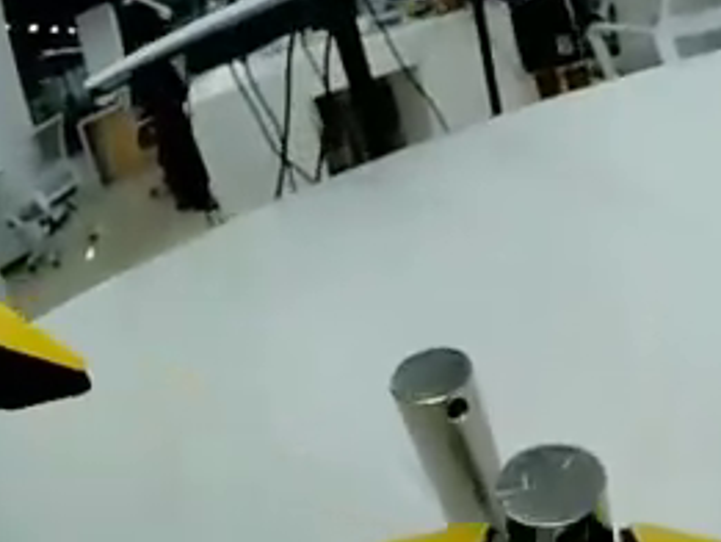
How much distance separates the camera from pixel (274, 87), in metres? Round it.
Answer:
1.90 m
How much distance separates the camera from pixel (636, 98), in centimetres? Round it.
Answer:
48 cm
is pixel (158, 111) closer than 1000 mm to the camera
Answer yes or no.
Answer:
no
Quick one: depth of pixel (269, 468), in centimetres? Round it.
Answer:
21 cm
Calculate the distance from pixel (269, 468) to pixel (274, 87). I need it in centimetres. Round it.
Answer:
184 cm
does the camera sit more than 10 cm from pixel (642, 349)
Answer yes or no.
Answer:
yes
